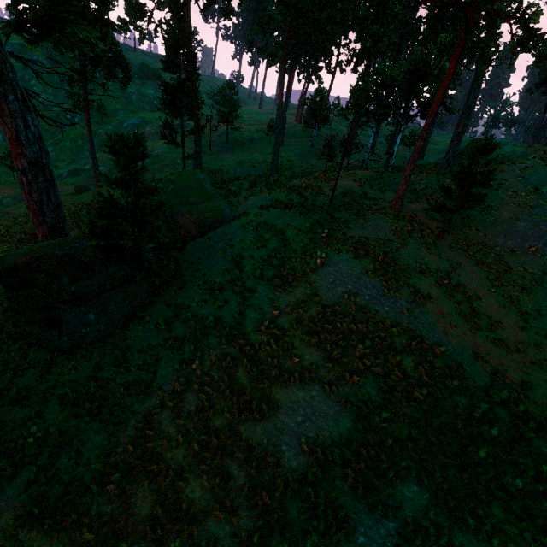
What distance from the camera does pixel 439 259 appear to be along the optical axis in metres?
15.4

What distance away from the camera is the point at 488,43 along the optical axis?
15539 millimetres

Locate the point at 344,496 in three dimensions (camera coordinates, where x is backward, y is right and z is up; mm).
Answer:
(-7621, 1989, -6204)

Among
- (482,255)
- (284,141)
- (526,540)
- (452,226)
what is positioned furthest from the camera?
(284,141)

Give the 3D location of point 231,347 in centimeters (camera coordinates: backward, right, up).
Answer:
(-1135, -176, -307)

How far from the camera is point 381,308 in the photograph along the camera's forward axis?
12.1 meters

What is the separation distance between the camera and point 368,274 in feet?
42.1

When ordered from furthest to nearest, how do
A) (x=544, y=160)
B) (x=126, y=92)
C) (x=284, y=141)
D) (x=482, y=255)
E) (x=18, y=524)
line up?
(x=126, y=92) → (x=284, y=141) → (x=544, y=160) → (x=482, y=255) → (x=18, y=524)

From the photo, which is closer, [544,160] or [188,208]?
[188,208]

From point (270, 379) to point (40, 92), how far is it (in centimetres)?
7459

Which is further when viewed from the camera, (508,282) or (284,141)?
(284,141)

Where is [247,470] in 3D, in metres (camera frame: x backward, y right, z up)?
(-8.48, -0.81, -6.11)

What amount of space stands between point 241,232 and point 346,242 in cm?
696

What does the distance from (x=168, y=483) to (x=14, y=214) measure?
112ft

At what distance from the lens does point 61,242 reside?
13211mm

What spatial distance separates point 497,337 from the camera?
13211 mm

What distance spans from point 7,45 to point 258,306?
88.2m

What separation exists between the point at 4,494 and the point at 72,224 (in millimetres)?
26797

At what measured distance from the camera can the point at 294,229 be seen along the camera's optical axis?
17609mm

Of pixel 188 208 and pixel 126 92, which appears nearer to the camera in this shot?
pixel 188 208

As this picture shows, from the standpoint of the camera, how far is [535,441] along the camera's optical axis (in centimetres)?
926

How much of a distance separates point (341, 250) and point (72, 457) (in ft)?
46.0

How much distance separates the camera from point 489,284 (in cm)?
1633
